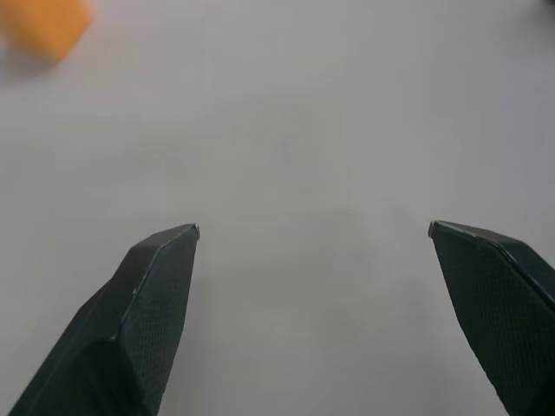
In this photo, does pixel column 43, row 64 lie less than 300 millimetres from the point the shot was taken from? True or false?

True

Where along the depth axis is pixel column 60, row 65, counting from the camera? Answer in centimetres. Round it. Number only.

17

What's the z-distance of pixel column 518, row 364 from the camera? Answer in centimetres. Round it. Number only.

6

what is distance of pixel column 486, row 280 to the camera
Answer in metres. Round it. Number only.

0.07

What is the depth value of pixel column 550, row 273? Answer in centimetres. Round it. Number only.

6

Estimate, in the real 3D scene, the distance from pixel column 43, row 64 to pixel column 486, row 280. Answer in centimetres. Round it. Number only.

21

